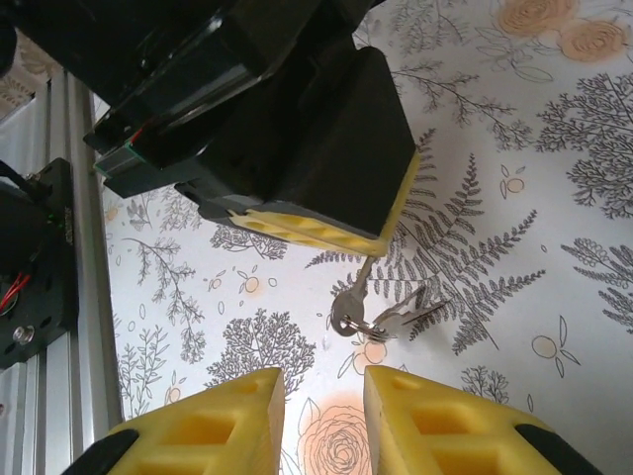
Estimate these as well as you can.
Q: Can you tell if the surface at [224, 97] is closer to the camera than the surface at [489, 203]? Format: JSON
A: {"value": true}
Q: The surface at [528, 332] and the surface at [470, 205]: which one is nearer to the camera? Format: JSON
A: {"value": "surface at [528, 332]"}
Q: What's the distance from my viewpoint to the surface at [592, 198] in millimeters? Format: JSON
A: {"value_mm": 161}
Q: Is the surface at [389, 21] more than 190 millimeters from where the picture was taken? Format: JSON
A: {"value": true}
